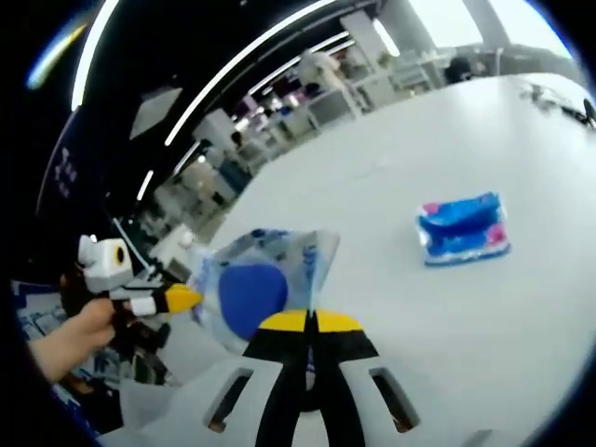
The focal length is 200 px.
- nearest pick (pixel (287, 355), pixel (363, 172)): Pixel (287, 355).
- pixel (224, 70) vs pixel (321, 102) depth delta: 119 cm.
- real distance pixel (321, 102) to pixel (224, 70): 291 cm.
